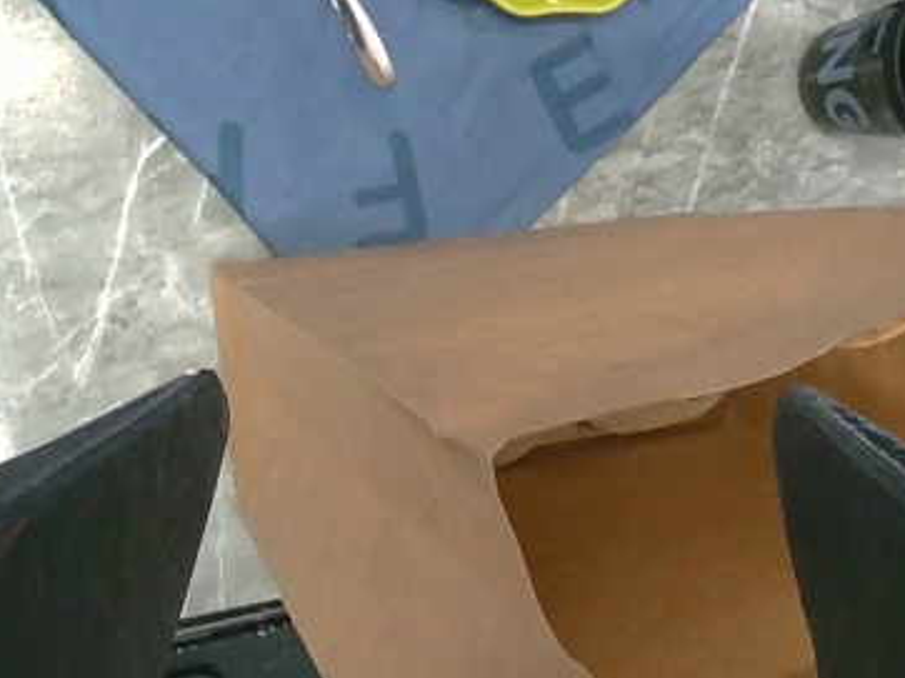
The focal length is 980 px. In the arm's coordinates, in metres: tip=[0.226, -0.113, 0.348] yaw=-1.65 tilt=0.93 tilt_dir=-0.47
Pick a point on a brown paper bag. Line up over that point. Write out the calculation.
Brown paper bag: at (473, 604)
Going straight down, the gripper lands at: (191, 288)
Offset right in the picture ~ 0.021 m
Offset up in the picture ~ -0.054 m
Picture right, in the arm's axes = (cos(yaw), sin(yaw)) = (cos(-1.65), sin(-1.65)) = (-0.079, -0.997)
Picture up, in the arm's axes = (-sin(yaw), cos(yaw)) = (0.997, -0.079)
Move = offset right * picture right + offset up * picture up = 0.021 * (-0.079, -0.997) + (-0.054) * (0.997, -0.079) = (-0.055, -0.017) m
Target = tip + move = (0.226, -0.113) + (-0.055, -0.017) = (0.171, -0.130) m
Length of the move = sqrt((-0.055)**2 + (-0.017)**2) = 0.058 m
Lined up before moving (within 0.02 m)? 0.058 >= 0.02, so no
